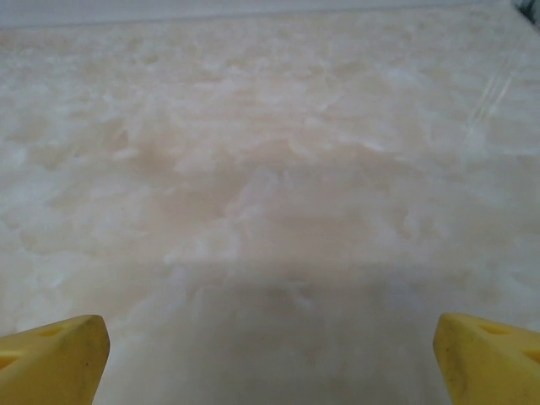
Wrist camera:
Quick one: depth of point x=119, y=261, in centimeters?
About 18.3 centimeters from the camera.

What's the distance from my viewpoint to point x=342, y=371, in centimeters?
About 14.4 centimeters from the camera.

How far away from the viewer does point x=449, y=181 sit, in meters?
It's about 0.207 meters away.

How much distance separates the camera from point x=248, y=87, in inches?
11.1 inches or so.

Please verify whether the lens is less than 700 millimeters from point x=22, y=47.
Yes

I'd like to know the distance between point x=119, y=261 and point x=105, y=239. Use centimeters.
~1.9 centimeters

